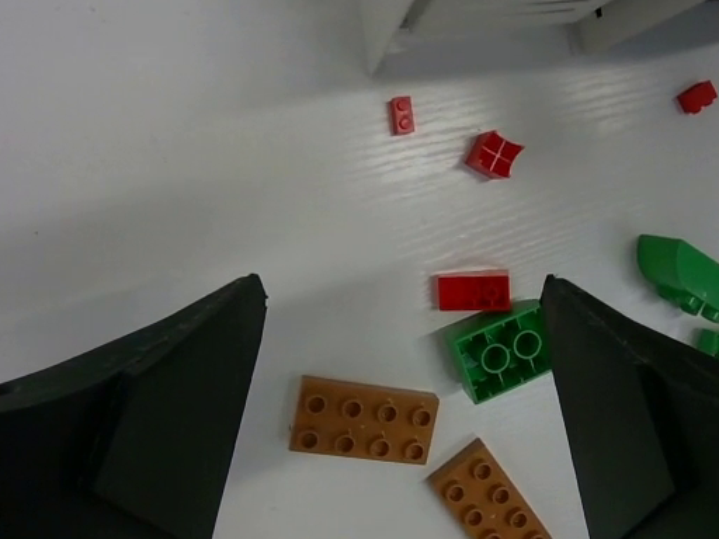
which way sideways does the green brick at (497, 351) need to go in the picture to line up with the gripper?

Left.

Say right or left: where are the gripper jaws relative to the flat red brick at (473, 291) in the photo?

Left.

Is 7 cm forward too short, in the sense that the gripper's fingertips would stop short of the green brick at (497, 351)?

No.

